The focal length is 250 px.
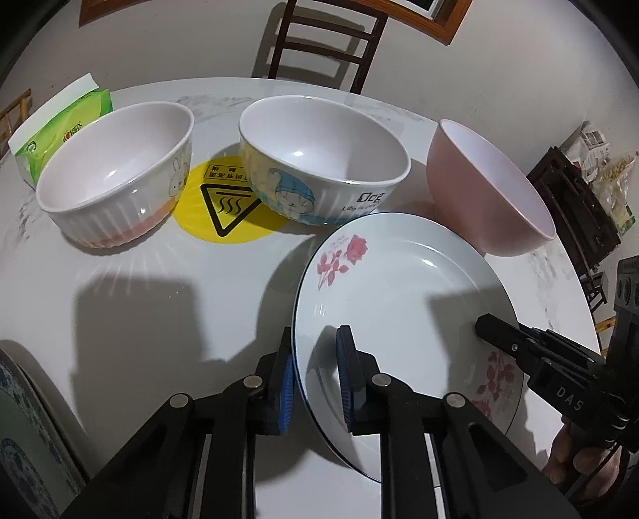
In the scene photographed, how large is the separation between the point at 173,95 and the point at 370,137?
1.010 ft

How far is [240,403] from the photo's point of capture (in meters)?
0.07

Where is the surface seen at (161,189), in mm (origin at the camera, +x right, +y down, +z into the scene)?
(-81, -43, 103)

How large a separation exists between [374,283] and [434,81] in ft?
3.93

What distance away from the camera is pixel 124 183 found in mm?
79

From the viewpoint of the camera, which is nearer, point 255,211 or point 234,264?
point 234,264

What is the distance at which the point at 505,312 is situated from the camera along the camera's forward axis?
0.489 feet

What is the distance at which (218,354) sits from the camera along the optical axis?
11.5cm

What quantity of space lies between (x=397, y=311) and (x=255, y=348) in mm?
89

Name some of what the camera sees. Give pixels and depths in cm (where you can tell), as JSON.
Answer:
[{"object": "rabbit-print bowl", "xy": [116, 176], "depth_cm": 13.7}, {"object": "dog-print bowl", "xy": [324, 172]}, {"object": "blue-patterned plate", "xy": [20, 439]}, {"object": "pink bowl", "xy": [487, 200], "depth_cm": 13.4}, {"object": "wooden chair", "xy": [324, 44]}, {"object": "yellow hot-surface sticker", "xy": [224, 208], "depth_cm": 16.2}]

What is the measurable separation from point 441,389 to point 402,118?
434mm

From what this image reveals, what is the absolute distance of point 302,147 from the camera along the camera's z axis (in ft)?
0.62

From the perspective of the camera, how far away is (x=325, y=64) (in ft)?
2.33

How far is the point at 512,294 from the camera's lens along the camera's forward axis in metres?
0.20

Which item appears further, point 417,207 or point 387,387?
point 417,207

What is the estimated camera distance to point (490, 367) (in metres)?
0.14

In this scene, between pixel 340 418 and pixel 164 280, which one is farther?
pixel 164 280

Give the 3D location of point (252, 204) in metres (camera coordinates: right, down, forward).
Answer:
(-0.048, -0.050, 0.171)
